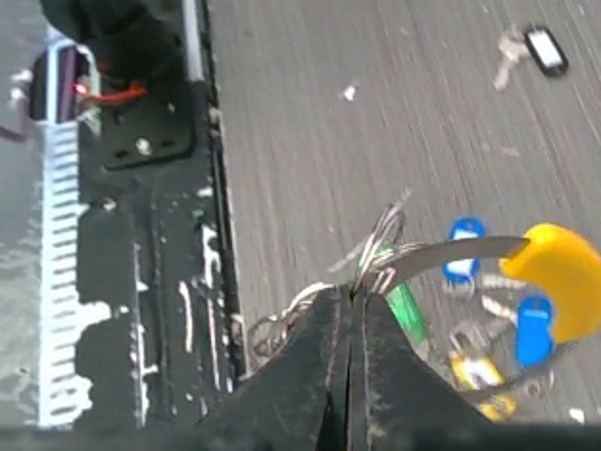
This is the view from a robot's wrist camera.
<question>How far is point (143, 142) from where the picture was taken? Reply in plain English.</question>
<answer>Roughly 56.3cm from the viewpoint.</answer>
<question>Estimate how far from the lens point (515, 10) is. Reply in plain English.</question>
<answer>Point (515, 10) sits about 56.6cm away.</answer>
<question>From point (75, 4), how far is point (143, 142)? Reply in plain English.</question>
<answer>The distance is about 11.2cm.</answer>
